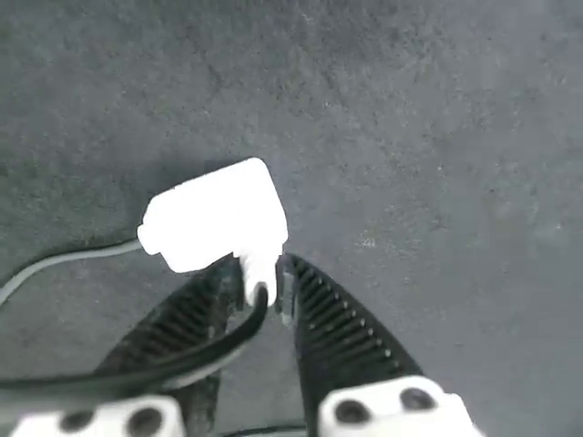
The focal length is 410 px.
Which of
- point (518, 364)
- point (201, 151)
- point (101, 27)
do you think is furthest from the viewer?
point (518, 364)

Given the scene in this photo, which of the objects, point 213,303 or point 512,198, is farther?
point 512,198

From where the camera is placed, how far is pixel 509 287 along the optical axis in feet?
0.755

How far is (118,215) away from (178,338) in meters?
0.089

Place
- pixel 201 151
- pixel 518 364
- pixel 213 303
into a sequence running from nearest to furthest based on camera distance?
pixel 213 303 < pixel 201 151 < pixel 518 364

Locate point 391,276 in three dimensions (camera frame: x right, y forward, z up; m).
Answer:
(0.053, 0.211, -0.032)

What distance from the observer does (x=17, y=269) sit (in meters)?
0.173

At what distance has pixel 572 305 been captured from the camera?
0.815 feet

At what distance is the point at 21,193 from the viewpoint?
158mm

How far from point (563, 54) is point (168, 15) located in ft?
0.499

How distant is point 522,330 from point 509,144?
0.130m

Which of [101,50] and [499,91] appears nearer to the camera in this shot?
[101,50]

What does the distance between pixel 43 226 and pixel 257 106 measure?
0.321ft

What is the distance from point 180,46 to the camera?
141mm

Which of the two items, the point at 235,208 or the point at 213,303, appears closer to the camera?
the point at 213,303

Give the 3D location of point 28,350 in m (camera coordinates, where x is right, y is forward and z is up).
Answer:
(-0.122, 0.196, -0.065)

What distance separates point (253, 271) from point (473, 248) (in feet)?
0.437

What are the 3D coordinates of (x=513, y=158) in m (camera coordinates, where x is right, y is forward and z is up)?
(0.102, 0.187, 0.024)

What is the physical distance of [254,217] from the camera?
0.143 meters

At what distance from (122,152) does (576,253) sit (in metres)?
0.235

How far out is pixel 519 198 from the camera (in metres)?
0.199

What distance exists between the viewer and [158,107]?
5.90 inches

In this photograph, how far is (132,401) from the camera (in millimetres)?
76
